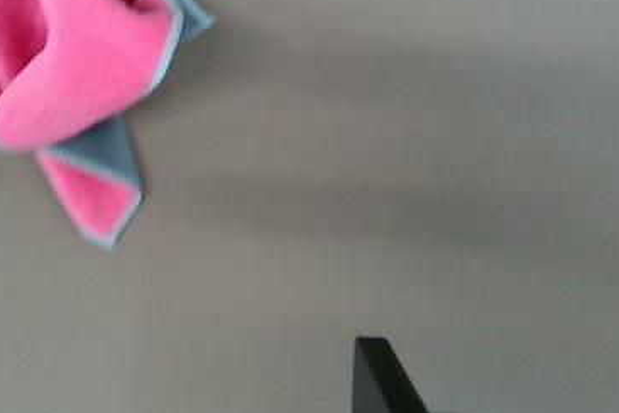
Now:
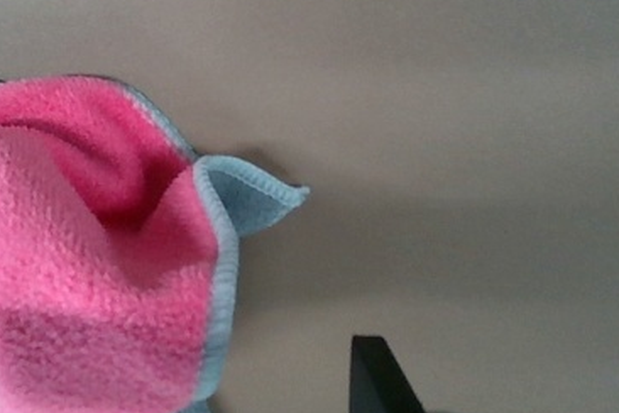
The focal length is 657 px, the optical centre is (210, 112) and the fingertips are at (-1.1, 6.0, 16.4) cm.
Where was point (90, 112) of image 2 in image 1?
out of view
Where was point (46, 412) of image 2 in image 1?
[72, 82]
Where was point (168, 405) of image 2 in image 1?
[138, 82]
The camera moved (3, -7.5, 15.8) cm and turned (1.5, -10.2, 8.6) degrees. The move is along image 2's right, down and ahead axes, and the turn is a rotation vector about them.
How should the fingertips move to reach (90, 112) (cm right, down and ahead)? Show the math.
Match in image 1: out of view, so can't triangulate
Depth by eye ≈ 21.1 cm
Right of the camera = (x − centre x) × depth / focal length = (90 − 210) × 21.1 / 657 = -3.9 cm
Down from the camera = (y − centre y) × depth / focal length = (112 − 112) × 21.1 / 657 = 0.0 cm
Offset = (right, down, depth) − fingertips = (-3.9, 0.0, 21.1) − (-1.1, 6.0, 16.4) = (-2.8, -6.0, 4.7) cm
If I closed now, would that point be between the fingertips? no
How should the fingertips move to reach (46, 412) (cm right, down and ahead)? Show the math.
Match in image 1: (72, 82)
Lens distortion: small
With the camera's turn undone = (72, 82) rotated by (-1.5, 10.2, -8.6) degrees = (189, 112)
Parallax in y = 112 − 412 = -300 px
Pixels from centre = 112 − 112 = 0 px
Depth = (focal length × move down − pixels from centre × move ahead) / parallax = (657 × (-7.5) − 0 × 15.8) / (-300) = (-4927.5 − 0) / (-300) = -4927.5 / (-300) = 16.4 cm
Right of the camera = (x − centre x) × depth / focal length = (46 − 210) × 16.4 / 657 = -4.1 cm
Down from the camera = (y − centre y) × depth / focal length = (412 − 112) × 16.4 / 657 = 7.5 cm
Offset = (right, down, depth) − fingertips = (-4.1, 7.5, 16.4) − (-1.1, 6.0, 16.4) = (-3.0, 1.5, 0.0) cm
If I closed now, would that point be between the fingertips? maybe
